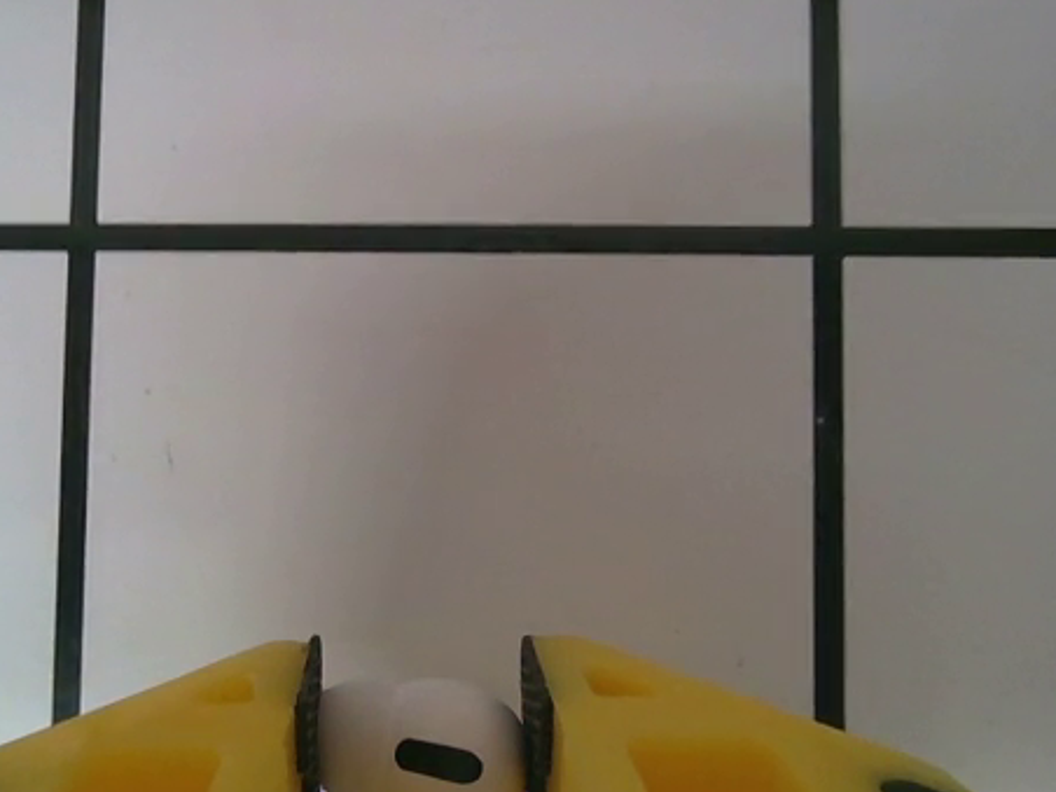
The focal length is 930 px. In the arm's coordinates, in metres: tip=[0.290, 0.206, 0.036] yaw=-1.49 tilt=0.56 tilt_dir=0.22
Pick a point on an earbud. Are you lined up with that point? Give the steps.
Earbud: pixel (421, 755)
Going straight down, the gripper lands at: (425, 684)
Error right in the image ~ 0.000 m
Error up in the image ~ -0.006 m
Image right, in the arm's axes = (cos(yaw), sin(yaw)) = (cos(-1.49), sin(-1.49)) = (0.081, -0.997)
Image up, in the arm's axes = (-sin(yaw), cos(yaw)) = (0.997, 0.081)
Move = error right * image right + error up * image up = 0.000 * (0.081, -0.997) + (-0.006) * (0.997, 0.081) = (-0.006, 0.000) m
Target = tip + move = (0.290, 0.206) + (-0.006, 0.000) = (0.284, 0.206) m
Length of the move = sqrt((-0.006)**2 + 0.000**2) = 0.006 m
Lined up (within 0.02 m)? 0.006 < 0.02, so yes
